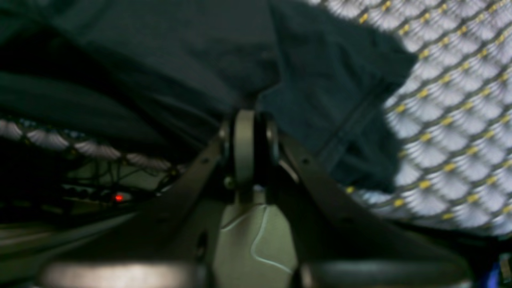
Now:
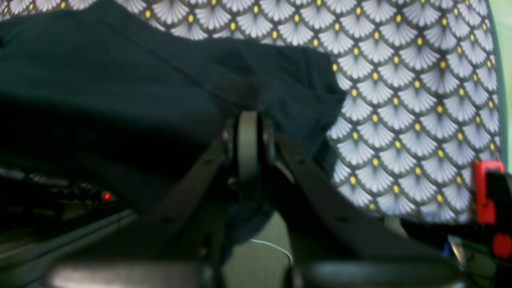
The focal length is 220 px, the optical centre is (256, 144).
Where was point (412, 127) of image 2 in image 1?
[483, 134]
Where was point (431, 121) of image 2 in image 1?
[503, 129]
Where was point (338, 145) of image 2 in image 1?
[405, 145]
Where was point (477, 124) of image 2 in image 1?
out of view
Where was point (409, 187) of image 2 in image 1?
[483, 198]
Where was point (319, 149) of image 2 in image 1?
[388, 146]
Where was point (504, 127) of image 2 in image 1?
out of view
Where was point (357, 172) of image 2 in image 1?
[426, 176]
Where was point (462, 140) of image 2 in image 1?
out of view
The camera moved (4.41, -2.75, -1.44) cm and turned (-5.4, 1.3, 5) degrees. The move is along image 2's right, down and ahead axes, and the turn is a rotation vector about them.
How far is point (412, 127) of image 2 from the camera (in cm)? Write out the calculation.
In image 1: (483, 134)
Lens distortion: small
Corrected for the turn = (483, 134) rotated by (5.4, -1.3, -5) degrees = (473, 94)
Shift in x = 473 − 412 = 61 px
Pixels from centre = 473 − 256 = 217 px
Depth = (focal length × move right − pixels from centre × move ahead) ÷ shift = (220 × 4.41 − 217 × (-1.44)) ÷ 61 = (970.2 − (-312.48)) ÷ 61 = 1282.68 ÷ 61 = 21.0 cm
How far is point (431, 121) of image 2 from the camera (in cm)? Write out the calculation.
In image 1: (503, 129)
Lens distortion: too large to triangulate
Estimated depth ≈ 20.2 cm
